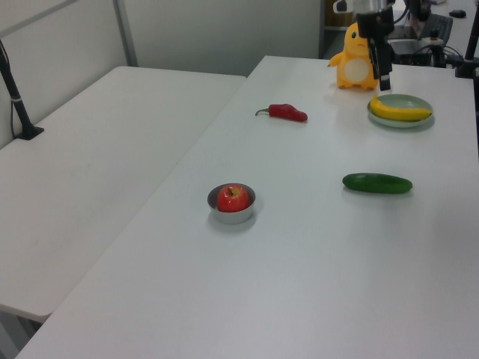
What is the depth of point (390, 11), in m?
0.967
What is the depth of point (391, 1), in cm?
93.9
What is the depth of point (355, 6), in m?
0.964
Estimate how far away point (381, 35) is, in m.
0.970
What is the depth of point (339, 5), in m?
1.005
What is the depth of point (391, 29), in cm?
97.5
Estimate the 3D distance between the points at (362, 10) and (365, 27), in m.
0.038
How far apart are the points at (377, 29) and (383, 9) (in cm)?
4.1
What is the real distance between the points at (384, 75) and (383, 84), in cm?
2.2
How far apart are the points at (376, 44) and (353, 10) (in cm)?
8.8
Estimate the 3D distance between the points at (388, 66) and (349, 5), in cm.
15.7
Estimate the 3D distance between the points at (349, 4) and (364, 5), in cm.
4.0
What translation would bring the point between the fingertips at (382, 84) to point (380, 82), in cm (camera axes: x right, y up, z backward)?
-1.9, -0.7, 5.0
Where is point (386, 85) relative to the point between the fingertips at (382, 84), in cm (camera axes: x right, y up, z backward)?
-0.7, -1.4, 5.3
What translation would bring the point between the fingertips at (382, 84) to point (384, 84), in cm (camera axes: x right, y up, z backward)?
-1.2, -1.3, 5.6
